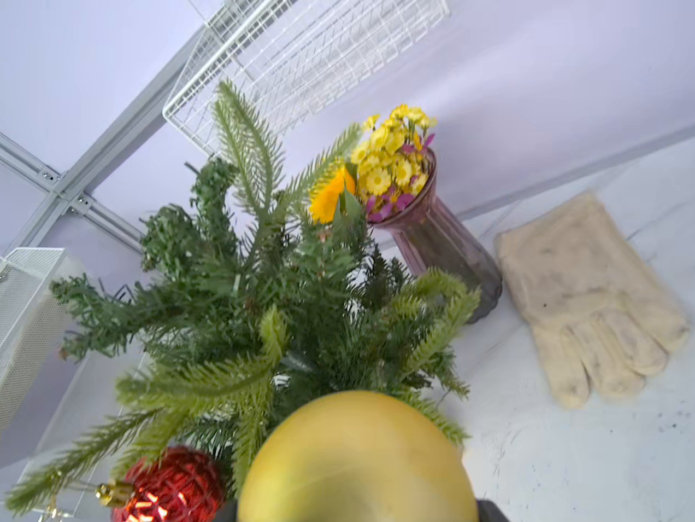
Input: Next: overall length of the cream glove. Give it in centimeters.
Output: It comes to about 24.4 cm.
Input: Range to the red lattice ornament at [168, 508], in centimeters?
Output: It's roughly 17.4 cm from the lens.
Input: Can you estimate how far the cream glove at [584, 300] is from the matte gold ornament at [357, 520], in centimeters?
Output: Around 43.5 cm.
